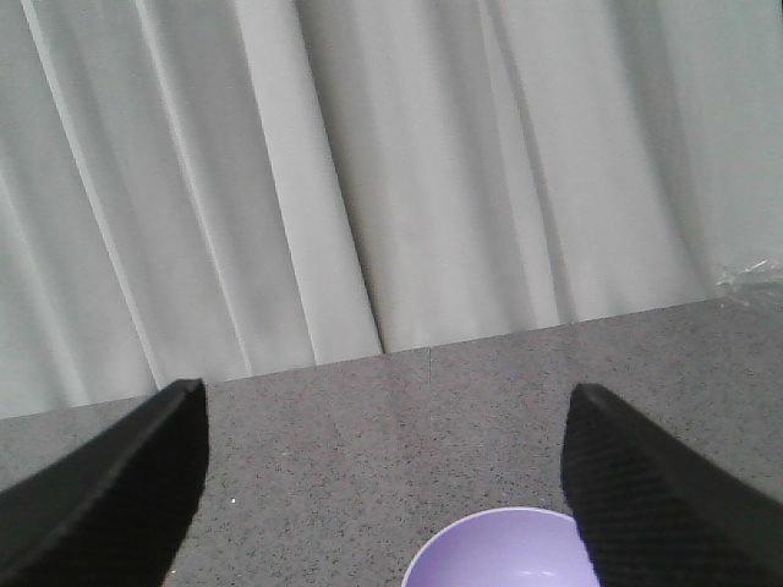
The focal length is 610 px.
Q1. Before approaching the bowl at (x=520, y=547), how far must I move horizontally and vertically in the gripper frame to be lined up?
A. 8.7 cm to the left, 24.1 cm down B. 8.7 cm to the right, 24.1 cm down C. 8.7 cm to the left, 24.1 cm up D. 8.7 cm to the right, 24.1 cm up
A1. B

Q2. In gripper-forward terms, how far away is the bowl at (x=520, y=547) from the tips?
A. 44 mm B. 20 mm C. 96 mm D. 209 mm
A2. D

